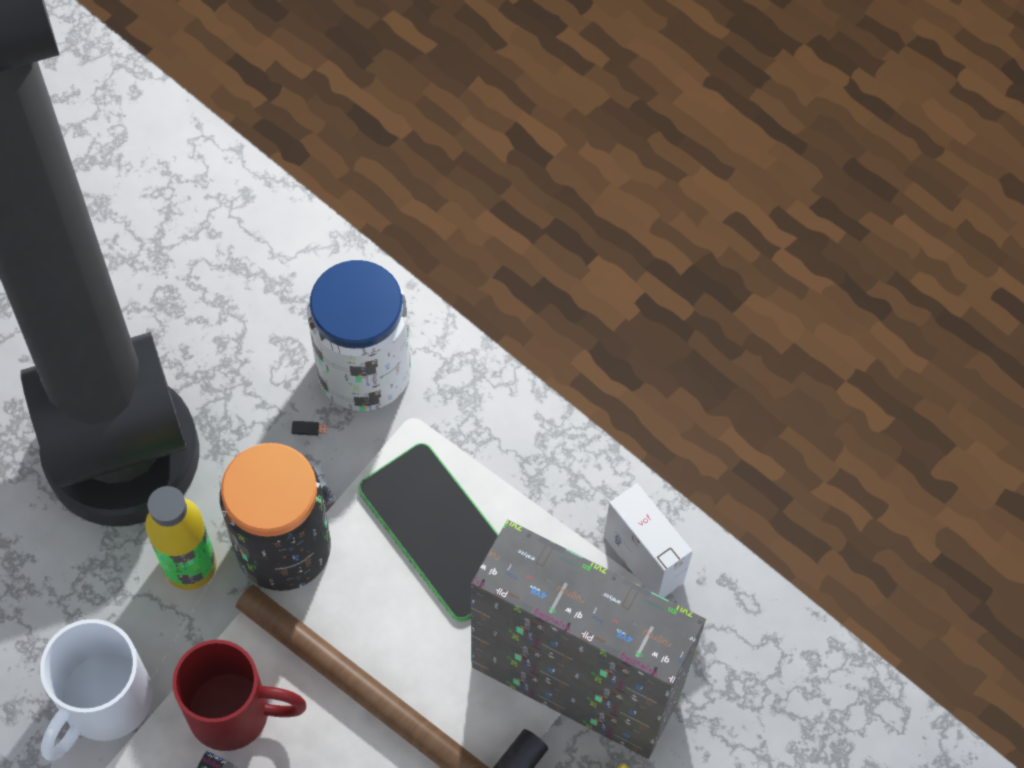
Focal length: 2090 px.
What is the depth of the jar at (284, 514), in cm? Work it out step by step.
Actual size ~ 8.0 cm
Opposite edges: (226, 526), (324, 507)
Size in pixels = sqrt((324 - 226)**2 + (526 - 507)**2) = 100 px
Distance from the camera = focal length * actual size / size in pixels = 2090 * 8.0 / 100 = 167.2 cm
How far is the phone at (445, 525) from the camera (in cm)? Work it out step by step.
Actual size ~ 7.6 cm
Opposite edges: (406, 556), (475, 504)
Size in pixels = sqrt((475 - 406)**2 + (556 - 504)**2) = 86 px
Distance from the camera = focal length * actual size / size in pixels = 2090 * 7.6 / 86 = 184.7 cm
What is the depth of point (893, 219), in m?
2.884
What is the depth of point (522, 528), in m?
1.591
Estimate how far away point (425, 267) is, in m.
2.842
